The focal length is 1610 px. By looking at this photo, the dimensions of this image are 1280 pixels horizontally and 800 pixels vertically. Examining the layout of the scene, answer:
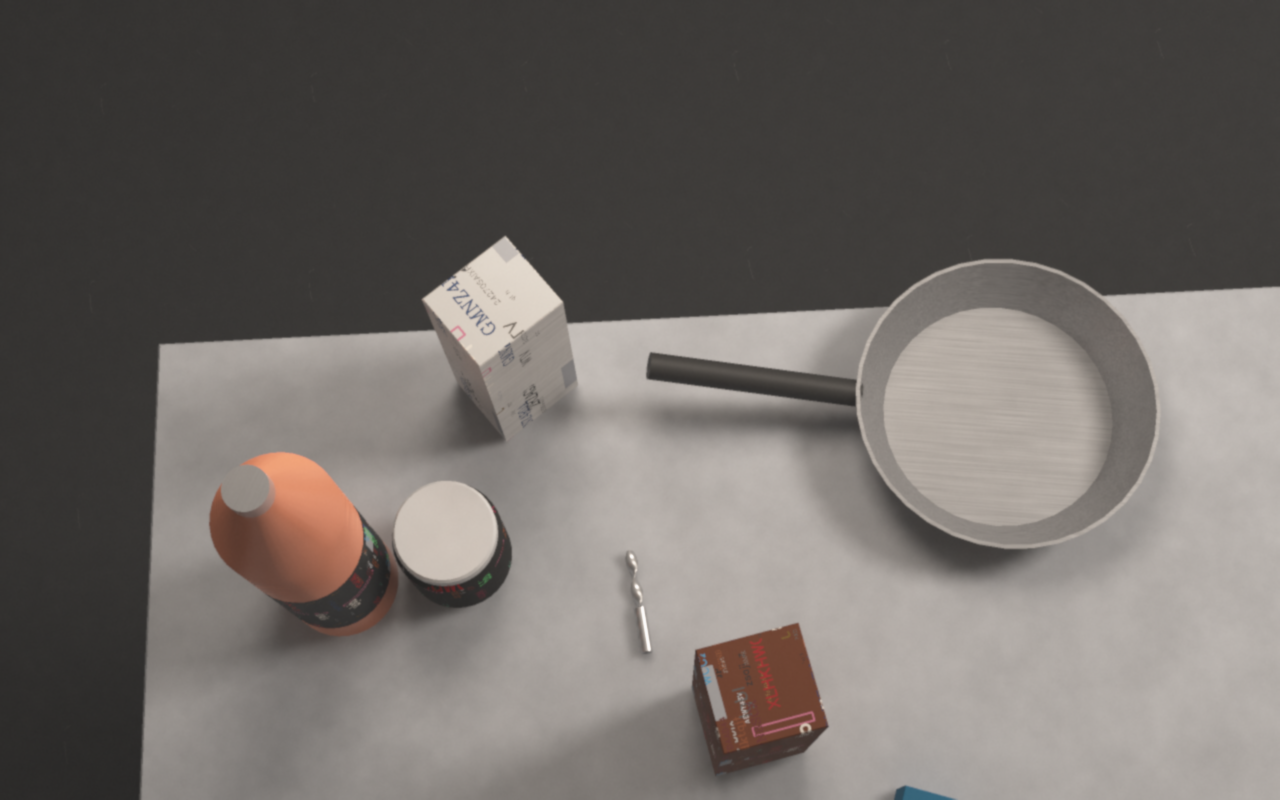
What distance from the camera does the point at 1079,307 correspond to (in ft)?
4.300

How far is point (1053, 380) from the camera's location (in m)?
1.319

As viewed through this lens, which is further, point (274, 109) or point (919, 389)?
point (274, 109)

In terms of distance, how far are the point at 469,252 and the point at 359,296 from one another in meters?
0.157

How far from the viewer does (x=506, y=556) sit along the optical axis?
124.5 centimetres

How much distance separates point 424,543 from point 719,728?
28.2 cm

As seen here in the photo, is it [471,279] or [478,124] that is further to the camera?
[478,124]

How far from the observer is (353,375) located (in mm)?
1336

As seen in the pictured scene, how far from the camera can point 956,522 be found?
1.269 m

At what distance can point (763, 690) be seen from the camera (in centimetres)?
104.8

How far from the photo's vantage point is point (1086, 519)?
1.253 metres

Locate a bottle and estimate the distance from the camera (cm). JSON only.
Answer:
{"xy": [303, 544], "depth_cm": 103.7}

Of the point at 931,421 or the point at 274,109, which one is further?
the point at 274,109

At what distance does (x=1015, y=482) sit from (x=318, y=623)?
56.1cm

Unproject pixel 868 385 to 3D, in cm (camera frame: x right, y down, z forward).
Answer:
(18.4, -1.2, 129.1)

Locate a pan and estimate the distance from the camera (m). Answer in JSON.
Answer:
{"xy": [988, 401], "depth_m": 1.314}

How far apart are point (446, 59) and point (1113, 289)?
95.8 centimetres

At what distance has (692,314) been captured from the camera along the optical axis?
2.115 m

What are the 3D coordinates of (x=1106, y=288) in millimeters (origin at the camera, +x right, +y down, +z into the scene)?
(615, -147, 2115)
